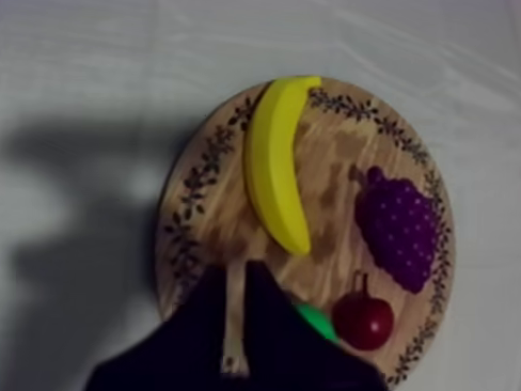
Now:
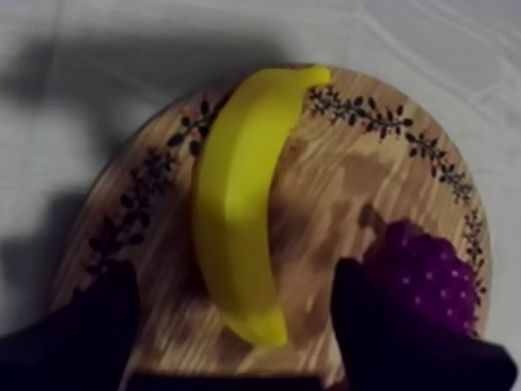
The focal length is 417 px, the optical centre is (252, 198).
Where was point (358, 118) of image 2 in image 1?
[341, 108]
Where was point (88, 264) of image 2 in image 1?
[182, 196]
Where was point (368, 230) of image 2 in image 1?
[355, 182]
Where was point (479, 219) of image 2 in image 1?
[436, 177]
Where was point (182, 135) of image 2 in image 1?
[235, 118]
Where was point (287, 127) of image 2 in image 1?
[298, 113]
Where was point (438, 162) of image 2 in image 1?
[399, 137]
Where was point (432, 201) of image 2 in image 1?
[398, 163]
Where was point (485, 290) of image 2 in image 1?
[449, 230]
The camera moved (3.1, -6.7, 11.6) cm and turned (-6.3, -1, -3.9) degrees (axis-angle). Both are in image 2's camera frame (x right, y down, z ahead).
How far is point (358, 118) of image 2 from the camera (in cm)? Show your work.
In image 1: (341, 108)
Lens distortion: small
Without the rotation = (341, 108) rotated by (6.3, 1, 3.9) degrees = (359, 65)
Parallax in y = 65 − 118 = -53 px
Pixels from centre = 65 − 198 = -133 px
Depth = (focal length × move down − pixels from centre × move ahead) / parallax = (417 × (-6.7) − (-133) × 11.6) / (-53) = (-2793.9 − (-1542.8)) / (-53) = -1251.1 / (-53) = 23.6 cm
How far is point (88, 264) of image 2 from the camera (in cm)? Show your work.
In image 1: (182, 196)
Lens distortion: too large to triangulate
Depth ≈ 17.7 cm
